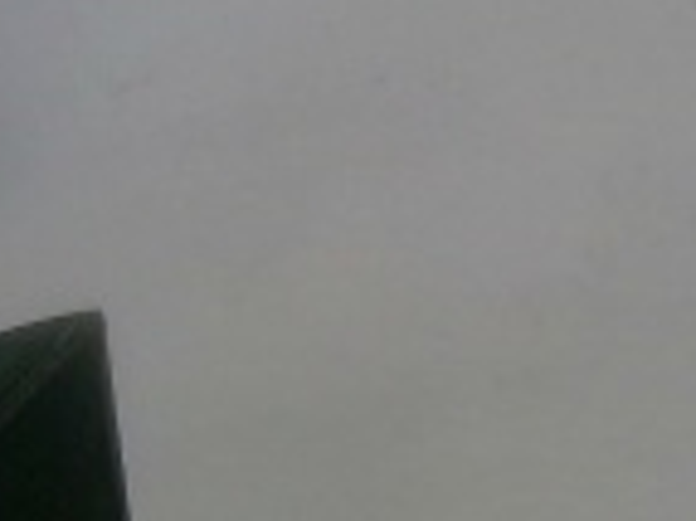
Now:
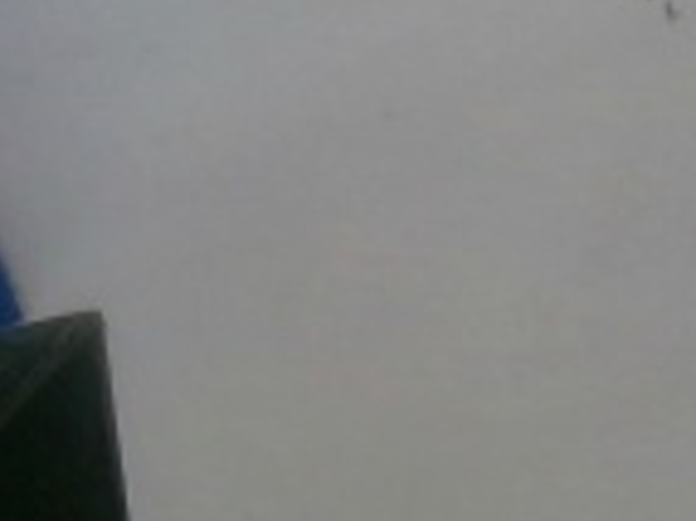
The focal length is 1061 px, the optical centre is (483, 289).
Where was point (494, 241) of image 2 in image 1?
[487, 231]
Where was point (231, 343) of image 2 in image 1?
[183, 324]
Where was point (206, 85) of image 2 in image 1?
[175, 30]
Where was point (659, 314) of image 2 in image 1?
[662, 325]
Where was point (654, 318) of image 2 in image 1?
[657, 330]
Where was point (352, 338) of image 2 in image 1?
[321, 328]
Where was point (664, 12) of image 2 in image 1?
out of view
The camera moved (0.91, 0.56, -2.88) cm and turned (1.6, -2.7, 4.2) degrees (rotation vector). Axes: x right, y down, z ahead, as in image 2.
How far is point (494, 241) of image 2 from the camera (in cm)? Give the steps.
Same point in image 1: (487, 231)
Lens distortion: small
With the camera's turn undone = (487, 231) rotated by (-1.6, 2.7, -4.2) degrees = (534, 259)
Disparity in x = 534 - 494 = 40 px
Pixels from centre = 534 - 483 = 51 px
Depth = (focal length * move right - pixels from centre * move ahead) / disparity = (1061 * 0.91 - 51 * (-2.88)) / 40 = (965.51 - (-146.88)) / 40 = 1112.39 / 40 = 27.8 cm
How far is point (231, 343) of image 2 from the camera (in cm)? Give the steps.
Same point in image 1: (183, 324)
Lens distortion: small
With the camera's turn undone = (183, 324) rotated by (-1.6, 2.7, -4.2) degrees = (240, 373)
Disparity in y = 373 - 343 = 30 px
Pixels from centre = 373 - 289 = 84 px
Depth = (focal length * move down - pixels from centre * move ahead) / disparity = (1061 * 0.56 - 84 * (-2.88)) / 30 = (594.16 - (-241.92)) / 30 = 836.08 / 30 = 27.9 cm
